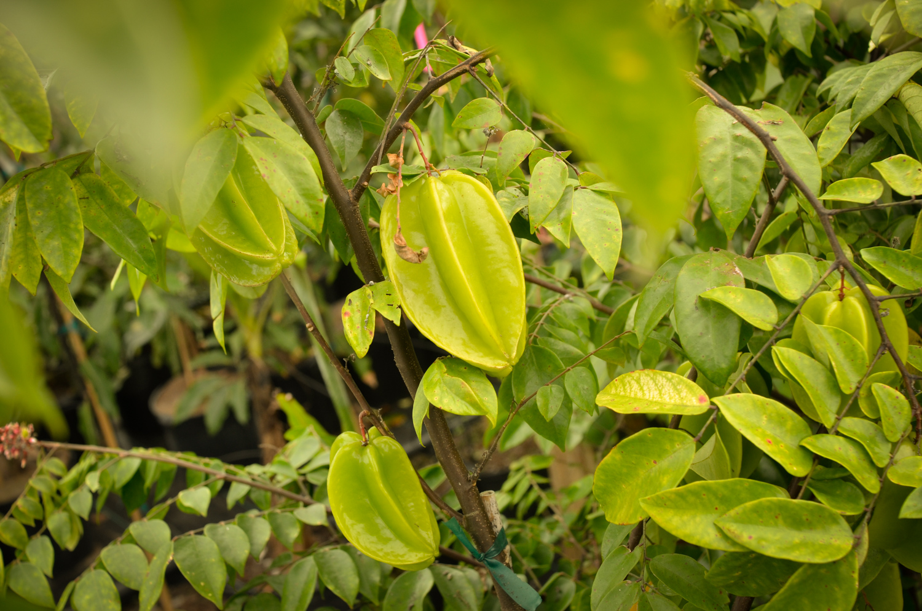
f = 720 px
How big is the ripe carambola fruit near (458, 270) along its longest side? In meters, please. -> approximately 0.112 meters
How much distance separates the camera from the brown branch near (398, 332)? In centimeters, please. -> approximately 42.9 centimeters
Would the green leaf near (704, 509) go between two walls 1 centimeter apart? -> no
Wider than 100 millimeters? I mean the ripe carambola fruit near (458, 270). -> no
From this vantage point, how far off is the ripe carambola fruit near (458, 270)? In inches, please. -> approximately 14.6 inches
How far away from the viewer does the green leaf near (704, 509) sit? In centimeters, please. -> approximately 32.2 centimeters
